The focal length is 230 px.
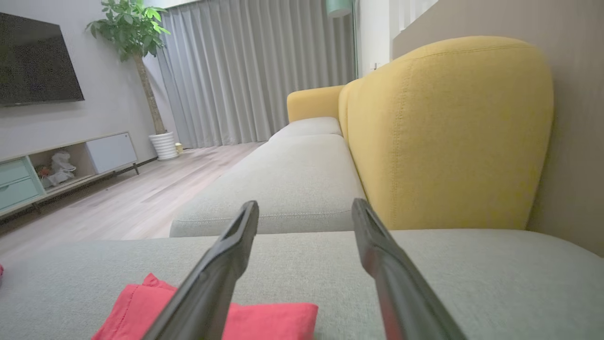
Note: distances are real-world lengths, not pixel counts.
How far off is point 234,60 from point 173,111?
1.327 m

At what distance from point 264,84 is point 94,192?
2557mm

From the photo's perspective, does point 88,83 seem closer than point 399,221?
No

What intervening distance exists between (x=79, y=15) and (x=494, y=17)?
12.114ft

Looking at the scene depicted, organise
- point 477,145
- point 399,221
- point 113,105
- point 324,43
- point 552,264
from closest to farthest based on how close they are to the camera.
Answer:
point 552,264 → point 477,145 → point 399,221 → point 113,105 → point 324,43

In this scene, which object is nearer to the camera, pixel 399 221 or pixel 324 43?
pixel 399 221

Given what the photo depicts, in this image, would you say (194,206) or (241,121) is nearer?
(194,206)

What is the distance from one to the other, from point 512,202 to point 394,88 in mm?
330

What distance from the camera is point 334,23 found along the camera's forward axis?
318.1 cm

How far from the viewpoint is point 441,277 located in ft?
0.922

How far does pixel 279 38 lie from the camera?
3.306 meters

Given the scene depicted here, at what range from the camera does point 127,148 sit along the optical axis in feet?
8.149

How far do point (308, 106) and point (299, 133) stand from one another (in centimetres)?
120.8

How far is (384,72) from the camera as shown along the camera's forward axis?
55.3cm

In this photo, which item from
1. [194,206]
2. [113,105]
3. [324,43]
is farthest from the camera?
[324,43]

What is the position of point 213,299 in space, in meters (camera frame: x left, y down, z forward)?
(0.025, 0.032, 0.066)

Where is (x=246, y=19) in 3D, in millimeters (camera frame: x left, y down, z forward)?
(793, -2401, 3246)

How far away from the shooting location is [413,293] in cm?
6.2

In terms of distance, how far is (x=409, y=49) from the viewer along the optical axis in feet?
3.972

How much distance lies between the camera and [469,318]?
226 millimetres

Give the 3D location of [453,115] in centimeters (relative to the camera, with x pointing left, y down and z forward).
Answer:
(-26.7, -12.9, 40.5)

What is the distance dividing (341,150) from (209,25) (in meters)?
3.463

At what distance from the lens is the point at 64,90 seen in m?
2.126
